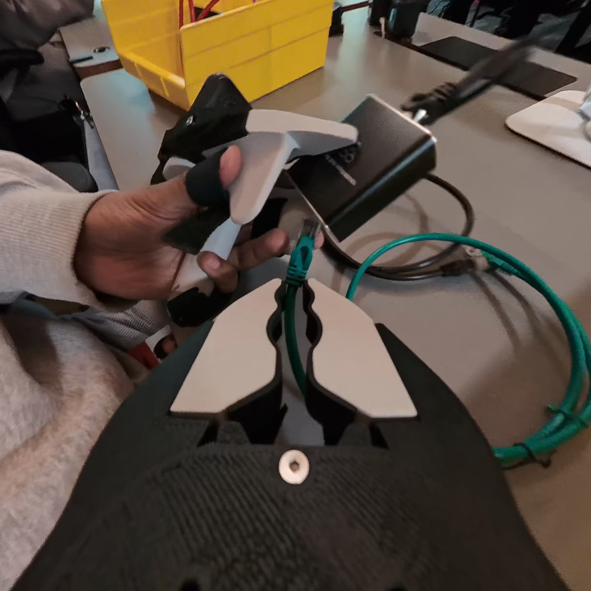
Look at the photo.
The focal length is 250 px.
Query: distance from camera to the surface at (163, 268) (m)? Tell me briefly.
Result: The surface at (163, 268) appears at a camera distance of 0.172 m.
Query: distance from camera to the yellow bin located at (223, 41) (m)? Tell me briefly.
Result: The yellow bin located at (223, 41) appears at a camera distance of 0.315 m.
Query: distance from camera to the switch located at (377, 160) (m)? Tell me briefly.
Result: The switch located at (377, 160) appears at a camera distance of 0.114 m.
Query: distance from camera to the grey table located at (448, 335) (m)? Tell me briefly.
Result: The grey table located at (448, 335) appears at a camera distance of 0.196 m.
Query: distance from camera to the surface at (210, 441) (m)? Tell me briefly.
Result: The surface at (210, 441) appears at a camera distance of 0.062 m.
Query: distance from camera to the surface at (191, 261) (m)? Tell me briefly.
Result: The surface at (191, 261) appears at a camera distance of 0.171 m.
